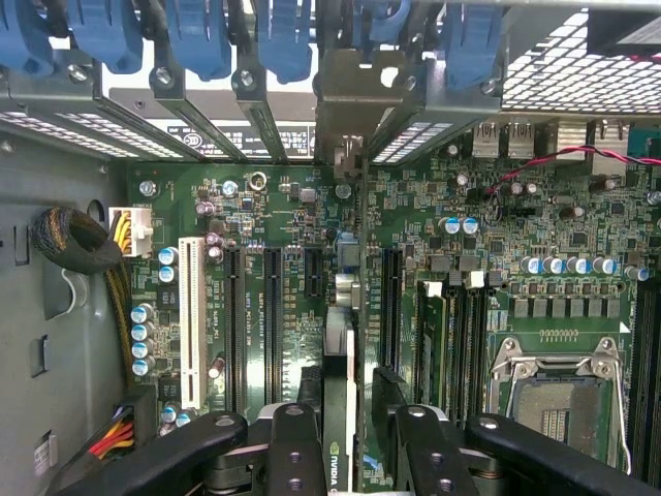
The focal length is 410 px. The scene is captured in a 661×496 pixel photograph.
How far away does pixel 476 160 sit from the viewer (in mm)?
212

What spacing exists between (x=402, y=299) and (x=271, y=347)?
0.074 m

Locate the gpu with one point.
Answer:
[339, 413]

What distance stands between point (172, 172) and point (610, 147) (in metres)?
0.211

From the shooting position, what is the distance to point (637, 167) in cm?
21.8

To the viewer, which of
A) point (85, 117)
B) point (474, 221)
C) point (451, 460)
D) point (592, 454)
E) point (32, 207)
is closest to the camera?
point (451, 460)

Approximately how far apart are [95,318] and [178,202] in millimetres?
68

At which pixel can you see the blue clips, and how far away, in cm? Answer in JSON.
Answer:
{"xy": [285, 42], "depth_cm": 8.7}

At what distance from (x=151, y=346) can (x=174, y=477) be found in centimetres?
14.3

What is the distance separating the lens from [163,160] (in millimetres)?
201

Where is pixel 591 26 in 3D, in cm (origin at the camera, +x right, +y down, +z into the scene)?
(5.5, -4.8, 8.5)

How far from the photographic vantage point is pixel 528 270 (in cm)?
21.2

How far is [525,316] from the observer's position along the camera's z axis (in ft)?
0.710

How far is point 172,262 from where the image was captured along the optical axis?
20.6 cm

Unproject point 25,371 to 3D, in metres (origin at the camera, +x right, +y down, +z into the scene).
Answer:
(-0.110, 0.043, 0.145)

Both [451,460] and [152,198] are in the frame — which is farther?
[152,198]

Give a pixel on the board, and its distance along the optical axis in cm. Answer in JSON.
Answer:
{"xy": [259, 207], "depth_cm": 21.0}

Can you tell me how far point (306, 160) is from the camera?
0.205m

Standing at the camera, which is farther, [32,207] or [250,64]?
[32,207]

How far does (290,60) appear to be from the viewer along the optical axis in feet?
0.299
